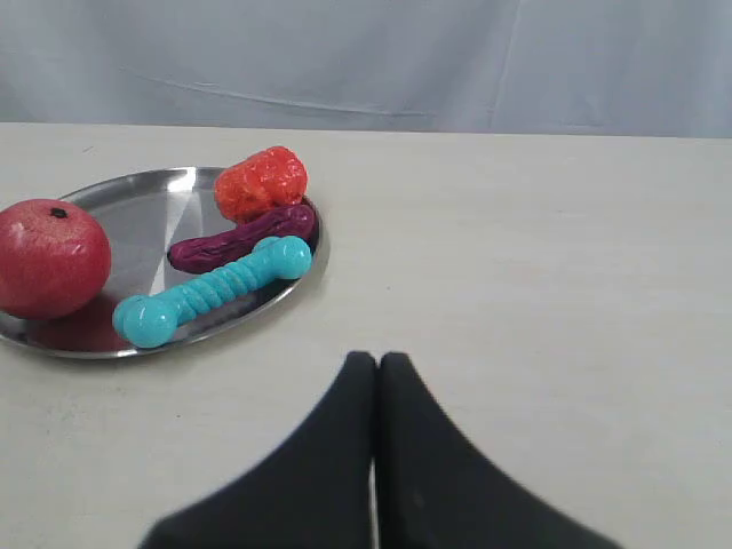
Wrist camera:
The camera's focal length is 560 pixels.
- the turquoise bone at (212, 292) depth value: 38.8 cm
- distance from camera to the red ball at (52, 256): 36.5 cm
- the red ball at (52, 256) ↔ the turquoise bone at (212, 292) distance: 10.1 cm
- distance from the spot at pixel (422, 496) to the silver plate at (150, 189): 53.6 cm
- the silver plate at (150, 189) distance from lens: 54.9 cm
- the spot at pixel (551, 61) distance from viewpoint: 86.6 cm
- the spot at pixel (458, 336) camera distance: 38.6 cm
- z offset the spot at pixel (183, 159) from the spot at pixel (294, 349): 24.5 cm
